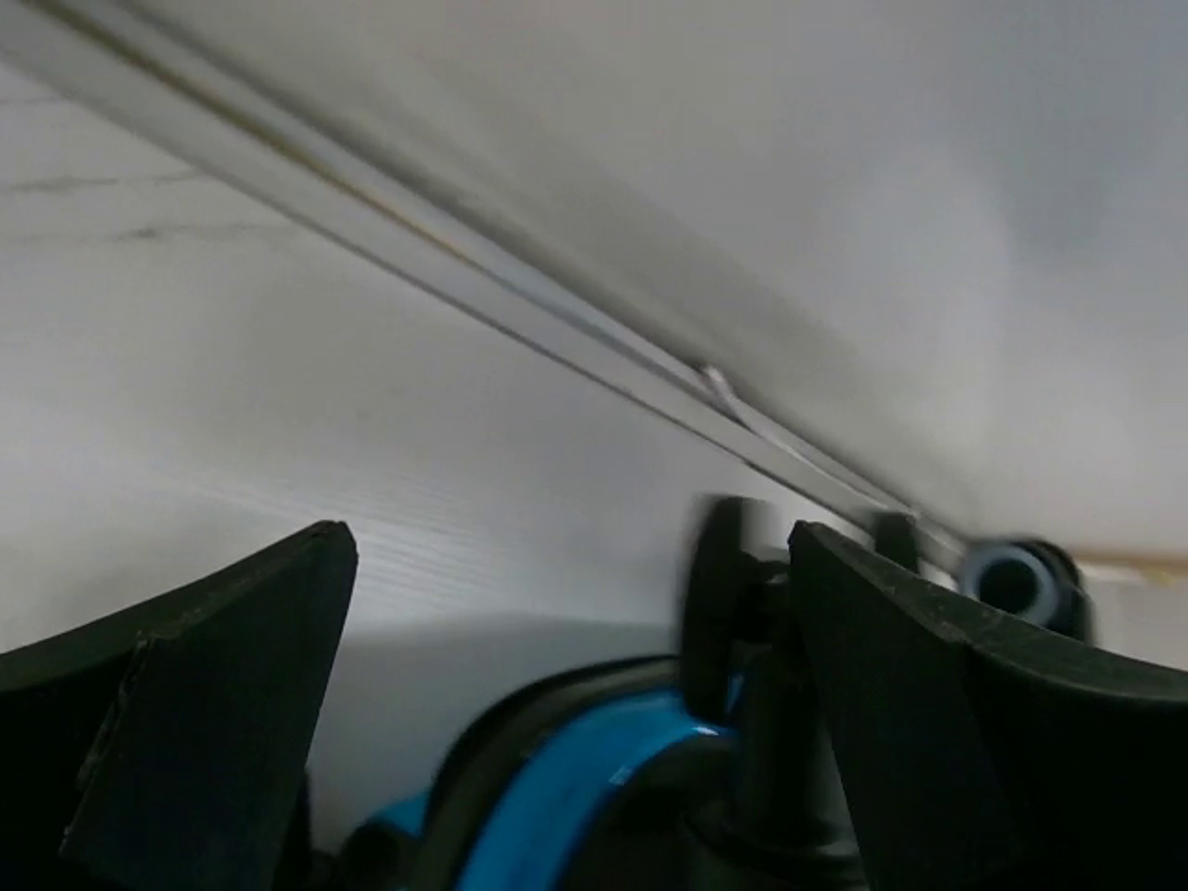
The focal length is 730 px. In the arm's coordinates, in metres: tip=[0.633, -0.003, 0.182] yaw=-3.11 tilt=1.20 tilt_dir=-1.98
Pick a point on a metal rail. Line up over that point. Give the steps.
Metal rail: at (559, 335)
Where the gripper would land: (248, 538)
Gap right in the image ≈ 0.165 m
Gap up in the image ≈ 0.110 m
Image right, in the arm's axes = (cos(yaw), sin(yaw)) = (cos(-3.11), sin(-3.11)) = (-1.000, -0.032)
Image up, in the arm's axes = (-sin(yaw), cos(yaw)) = (0.032, -1.000)
Move = gap right × image right + gap up × image up = 0.165 × (-1.000, -0.032) + 0.110 × (0.032, -1.000) = (-0.161, -0.115) m
New position = tip + move = (0.633, -0.003) + (-0.161, -0.115) = (0.472, -0.118) m
Length of the move = √((-0.161)² + (-0.115)²) = 0.198 m
Lined up already (within 0.02 m)? 0.198 ≥ 0.02, so no
